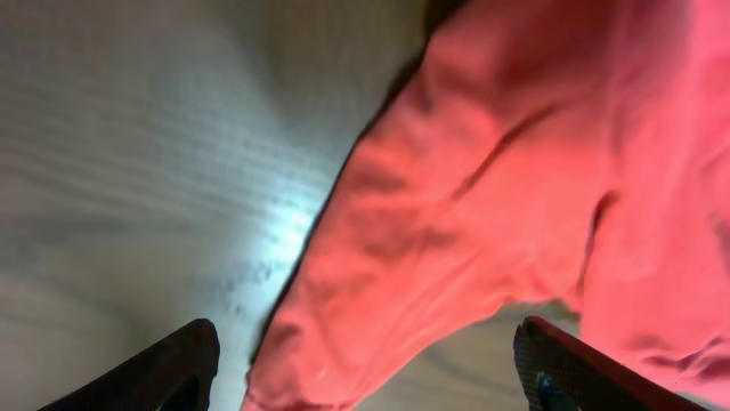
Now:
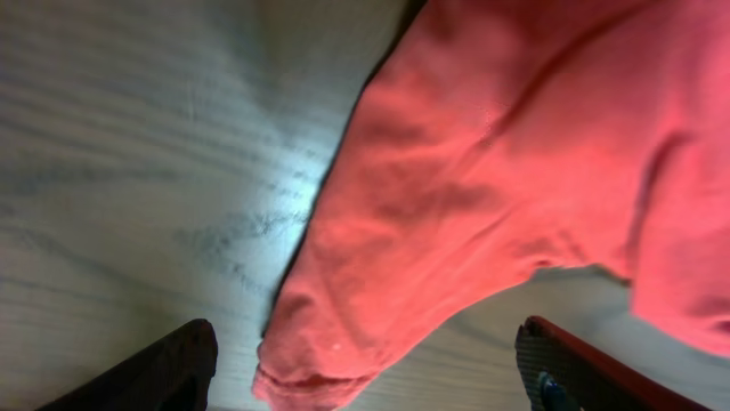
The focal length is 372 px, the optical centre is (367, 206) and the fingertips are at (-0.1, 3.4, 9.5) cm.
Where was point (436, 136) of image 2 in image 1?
[416, 187]
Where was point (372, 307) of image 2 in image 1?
[357, 336]
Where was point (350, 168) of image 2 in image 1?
[341, 212]
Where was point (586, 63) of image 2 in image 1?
[539, 135]
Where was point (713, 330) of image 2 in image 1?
[646, 363]
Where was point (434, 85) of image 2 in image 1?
[414, 145]
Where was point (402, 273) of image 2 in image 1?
[384, 305]
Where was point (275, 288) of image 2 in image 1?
[266, 317]
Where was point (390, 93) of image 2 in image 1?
[378, 148]
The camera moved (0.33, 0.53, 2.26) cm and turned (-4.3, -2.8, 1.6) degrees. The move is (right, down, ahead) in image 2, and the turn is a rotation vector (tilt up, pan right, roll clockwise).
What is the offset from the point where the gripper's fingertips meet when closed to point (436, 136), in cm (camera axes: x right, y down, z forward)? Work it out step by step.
Same point in image 1: (416, 187)
Lens distortion: small
With the camera's turn undone = (416, 187) rotated by (4.3, 2.8, -1.6) degrees = (434, 157)
Shift in y = 157 - 136 = 21 px
Pixels from centre = 157 - 206 = -49 px
Depth = (focal length · move down - pixels from centre · move ahead) / shift = (372 · 0.53 - (-49) · 2.26) / 21 = (197.16 - (-110.74)) / 21 = 307.9 / 21 = 14.7 cm
Right of the camera = (x - centre x) · depth / focal length = (436 - 367) · 14.7 / 372 = 2.7 cm
Down from the camera = (y - centre y) · depth / focal length = (136 - 206) · 14.7 / 372 = -2.8 cm
From the fingertips = (right, down, depth) - fingertips = (2.7, -2.8, 14.7) - (-0.1, 3.4, 9.5) = (2.8, -6.2, 5.2) cm
Between the fingers? no
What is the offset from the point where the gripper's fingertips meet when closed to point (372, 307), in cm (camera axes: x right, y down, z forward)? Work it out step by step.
Same point in image 1: (357, 336)
Lens distortion: small
With the camera's turn undone = (357, 336) rotated by (4.3, 2.8, -1.6) degrees = (378, 305)
Shift in x = 378 - 372 = 6 px, too small to triangulate
Depth by eye ≈ 18.4 cm
Right of the camera = (x - centre x) · depth / focal length = (372 - 367) · 18.4 / 372 = 0.2 cm
Down from the camera = (y - centre y) · depth / focal length = (307 - 206) · 18.4 / 372 = 5.0 cm
From the fingertips = (right, down, depth) - fingertips = (0.2, 5.0, 18.4) - (-0.1, 3.4, 9.5) = (0.3, 1.6, 8.9) cm
Between the fingers? no
